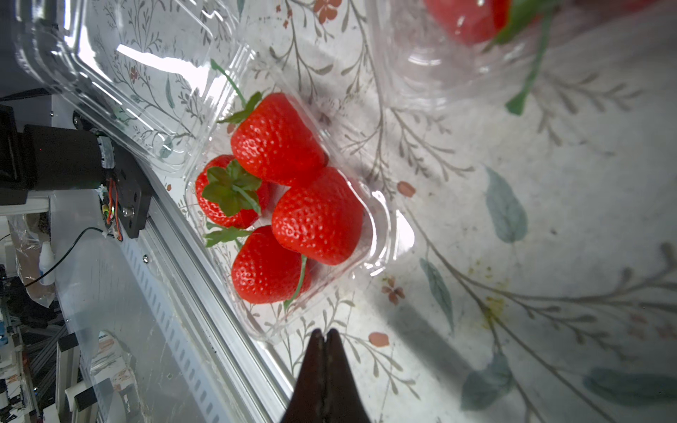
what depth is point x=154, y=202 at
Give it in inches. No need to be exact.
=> 10
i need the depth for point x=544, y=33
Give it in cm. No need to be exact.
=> 8
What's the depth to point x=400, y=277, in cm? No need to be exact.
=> 11
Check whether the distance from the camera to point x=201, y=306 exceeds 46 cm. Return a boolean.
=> false
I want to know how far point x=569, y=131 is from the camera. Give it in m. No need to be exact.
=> 0.08
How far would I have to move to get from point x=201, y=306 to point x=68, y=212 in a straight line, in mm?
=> 429
